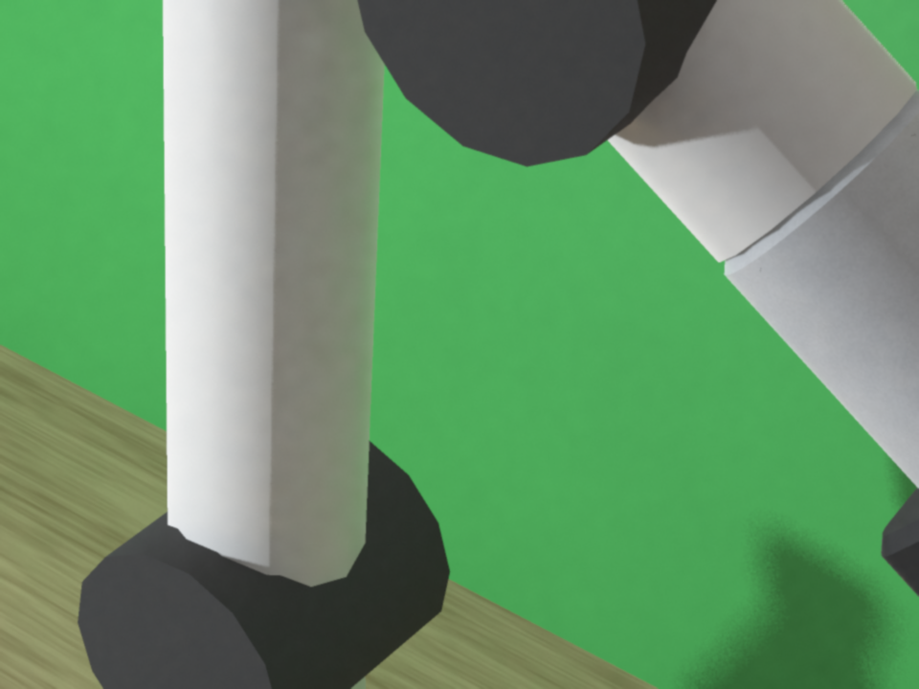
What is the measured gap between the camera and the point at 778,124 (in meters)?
0.60

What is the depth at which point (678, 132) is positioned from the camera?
23.88 inches

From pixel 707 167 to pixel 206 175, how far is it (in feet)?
0.58

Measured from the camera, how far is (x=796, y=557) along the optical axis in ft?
3.42

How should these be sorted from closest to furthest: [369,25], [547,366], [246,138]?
[369,25], [246,138], [547,366]

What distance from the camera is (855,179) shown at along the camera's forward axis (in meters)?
0.60

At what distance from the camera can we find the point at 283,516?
80.0 cm

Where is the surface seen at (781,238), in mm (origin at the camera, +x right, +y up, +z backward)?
(67, 22, -607)

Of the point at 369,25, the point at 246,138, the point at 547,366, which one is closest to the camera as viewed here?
the point at 369,25

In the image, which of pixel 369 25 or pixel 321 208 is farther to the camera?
pixel 321 208

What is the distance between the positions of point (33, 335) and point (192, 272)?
57.5cm

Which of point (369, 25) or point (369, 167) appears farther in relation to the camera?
point (369, 167)

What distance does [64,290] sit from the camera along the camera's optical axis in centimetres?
129.0

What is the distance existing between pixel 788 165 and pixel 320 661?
0.893 ft

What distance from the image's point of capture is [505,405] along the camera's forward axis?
3.666ft

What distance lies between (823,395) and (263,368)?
29.1 centimetres

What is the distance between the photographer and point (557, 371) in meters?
1.09

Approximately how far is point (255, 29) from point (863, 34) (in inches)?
6.59

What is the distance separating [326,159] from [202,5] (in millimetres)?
52

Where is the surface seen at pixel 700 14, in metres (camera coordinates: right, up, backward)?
(0.049, 0.068, -0.595)

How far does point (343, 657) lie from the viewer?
82.5 centimetres

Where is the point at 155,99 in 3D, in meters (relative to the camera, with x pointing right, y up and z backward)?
(-0.124, 0.100, -1.187)

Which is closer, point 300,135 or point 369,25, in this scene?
point 369,25
